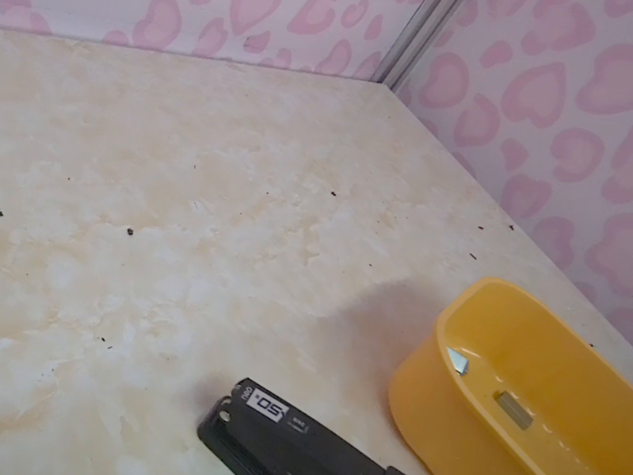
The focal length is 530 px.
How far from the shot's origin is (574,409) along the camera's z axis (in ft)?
1.524

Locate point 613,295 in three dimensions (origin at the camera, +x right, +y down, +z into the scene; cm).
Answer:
(32.6, 6.9, 75.8)

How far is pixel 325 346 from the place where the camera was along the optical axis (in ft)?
1.305

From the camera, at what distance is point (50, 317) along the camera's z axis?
274 millimetres

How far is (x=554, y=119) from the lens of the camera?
2.584 ft

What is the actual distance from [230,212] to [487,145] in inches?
19.45

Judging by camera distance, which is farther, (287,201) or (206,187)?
(287,201)

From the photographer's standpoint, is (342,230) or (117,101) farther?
(342,230)

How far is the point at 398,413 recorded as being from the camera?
37.5 cm

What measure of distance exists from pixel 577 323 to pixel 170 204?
45.6 centimetres

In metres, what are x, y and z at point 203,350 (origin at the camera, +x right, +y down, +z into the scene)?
(-0.072, 0.067, 0.327)

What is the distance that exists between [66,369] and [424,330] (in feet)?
1.016

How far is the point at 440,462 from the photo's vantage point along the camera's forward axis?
0.362m

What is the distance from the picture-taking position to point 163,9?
574mm

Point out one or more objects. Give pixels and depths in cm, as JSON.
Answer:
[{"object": "yellow bin", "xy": [479, 465], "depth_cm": 34.4}]

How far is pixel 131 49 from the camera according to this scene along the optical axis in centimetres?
53.1

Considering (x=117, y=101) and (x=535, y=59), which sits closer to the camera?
(x=117, y=101)

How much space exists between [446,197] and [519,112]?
18.6 centimetres
